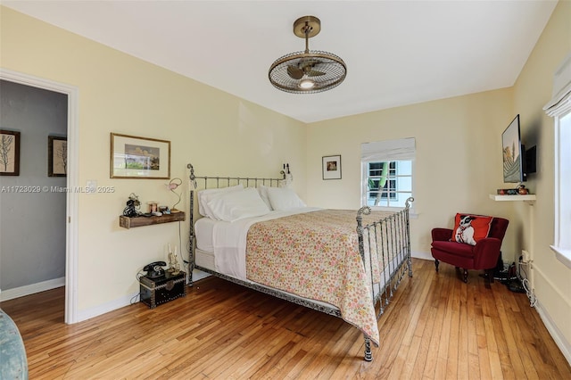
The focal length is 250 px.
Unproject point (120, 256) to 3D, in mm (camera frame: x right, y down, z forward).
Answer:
(-1707, 689, 2625)

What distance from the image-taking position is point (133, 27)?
2230mm

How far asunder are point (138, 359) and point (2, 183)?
8.38 feet

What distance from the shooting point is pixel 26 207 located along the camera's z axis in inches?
115

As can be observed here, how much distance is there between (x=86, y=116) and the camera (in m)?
2.39

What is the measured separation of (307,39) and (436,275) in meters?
3.35

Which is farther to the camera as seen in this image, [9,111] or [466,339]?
[9,111]

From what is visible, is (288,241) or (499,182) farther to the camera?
(499,182)

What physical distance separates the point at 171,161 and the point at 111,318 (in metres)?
1.72

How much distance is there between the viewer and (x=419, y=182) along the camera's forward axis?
430 cm

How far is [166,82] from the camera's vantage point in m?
3.00

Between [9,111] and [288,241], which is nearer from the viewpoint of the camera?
[288,241]

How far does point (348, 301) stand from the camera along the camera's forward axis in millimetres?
1806

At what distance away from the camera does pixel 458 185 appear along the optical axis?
156 inches

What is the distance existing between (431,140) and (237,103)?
126 inches

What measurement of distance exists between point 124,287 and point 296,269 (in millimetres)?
1881

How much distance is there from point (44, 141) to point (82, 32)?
1.50m

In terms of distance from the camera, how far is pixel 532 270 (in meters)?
2.63

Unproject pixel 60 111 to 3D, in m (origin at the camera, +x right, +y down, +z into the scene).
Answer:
(-2.77, -0.97, 3.12)

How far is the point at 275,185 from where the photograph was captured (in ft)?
15.5

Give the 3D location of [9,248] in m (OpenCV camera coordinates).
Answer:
(-3.06, 0.65, 2.80)

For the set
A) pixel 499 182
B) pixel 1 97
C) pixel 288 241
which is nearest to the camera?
pixel 288 241

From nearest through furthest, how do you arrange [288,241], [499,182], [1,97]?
1. [288,241]
2. [1,97]
3. [499,182]
